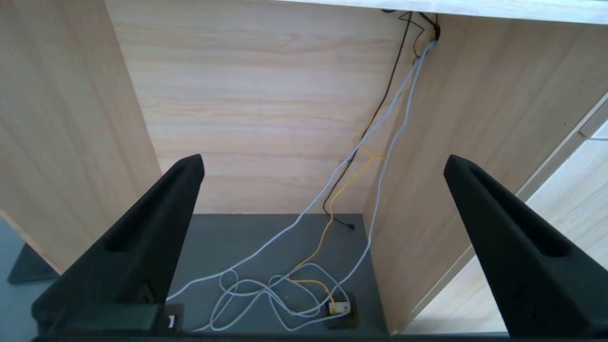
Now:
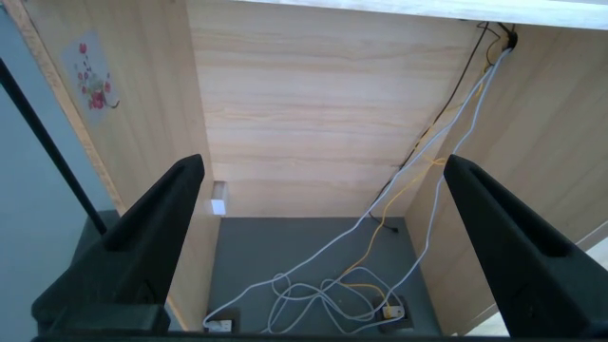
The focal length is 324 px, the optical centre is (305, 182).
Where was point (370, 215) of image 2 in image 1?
[325, 211]
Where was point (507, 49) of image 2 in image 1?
[433, 42]
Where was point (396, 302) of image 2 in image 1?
[343, 298]
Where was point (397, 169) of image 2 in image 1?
[342, 164]
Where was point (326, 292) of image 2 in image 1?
[273, 288]
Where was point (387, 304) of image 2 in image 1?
[331, 300]
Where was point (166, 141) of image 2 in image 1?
[63, 129]
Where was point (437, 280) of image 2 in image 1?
[384, 277]
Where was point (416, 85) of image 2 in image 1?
[350, 79]
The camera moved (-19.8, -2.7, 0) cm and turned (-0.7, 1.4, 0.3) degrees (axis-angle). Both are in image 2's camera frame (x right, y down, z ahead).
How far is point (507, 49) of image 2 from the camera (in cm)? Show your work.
In image 1: (433, 42)
Lens distortion: small
Corrected for the turn = (433, 42) rotated by (0.7, -1.4, -0.3) degrees = (424, 38)
Parallax in x = 424 - 507 = -83 px
Pixels from centre = 424 - 305 = 119 px
Depth = (focal length * move right - pixels from centre * move ahead) / parallax = (324 * (-19.8) - 119 * 0) / (-83) = (-6415.2 - 0) / (-83) = -6415.2 / (-83) = 77.3 cm
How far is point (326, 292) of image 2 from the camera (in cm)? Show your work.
In image 1: (273, 288)
Lens distortion: small
Corrected for the turn = (273, 288) rotated by (0.7, -1.4, -0.3) degrees = (266, 284)
Parallax in x = 266 - 326 = -60 px
Pixels from centre = 266 - 305 = -39 px
Depth = (focal length * move right - pixels from centre * move ahead) / parallax = (324 * (-19.8) - (-39) * 0) / (-60) = (-6415.2 - 0) / (-60) = -6415.2 / (-60) = 106.9 cm
